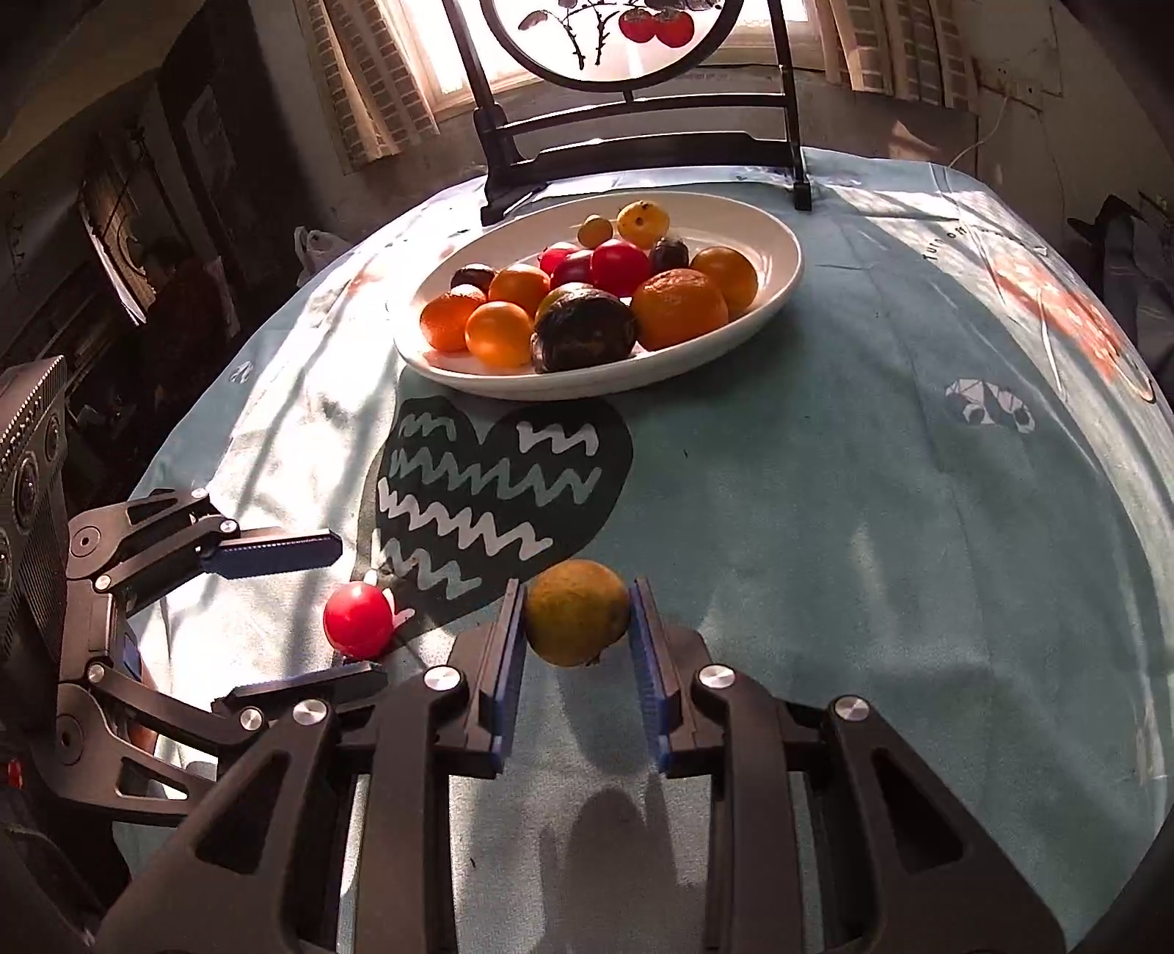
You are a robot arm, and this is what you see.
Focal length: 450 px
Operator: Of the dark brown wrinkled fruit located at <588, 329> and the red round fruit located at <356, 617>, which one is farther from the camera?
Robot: the dark brown wrinkled fruit
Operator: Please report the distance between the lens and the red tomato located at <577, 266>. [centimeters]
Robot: 22.6 centimeters
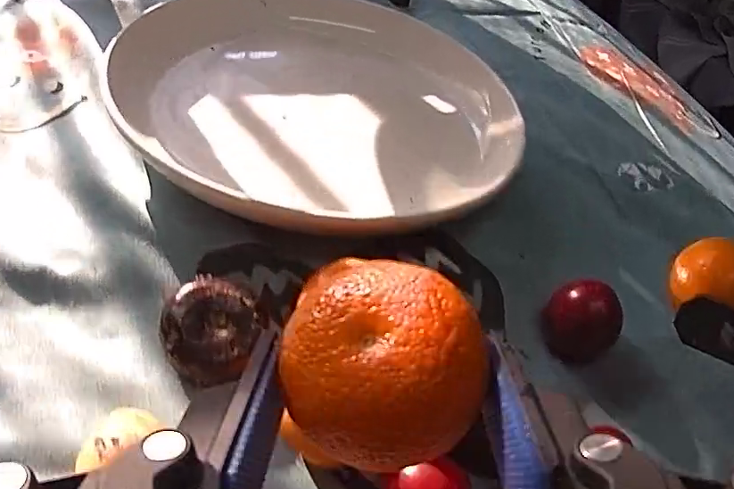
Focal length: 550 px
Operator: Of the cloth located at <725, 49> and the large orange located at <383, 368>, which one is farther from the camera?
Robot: the cloth
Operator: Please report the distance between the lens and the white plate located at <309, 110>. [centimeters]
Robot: 33.3 centimeters
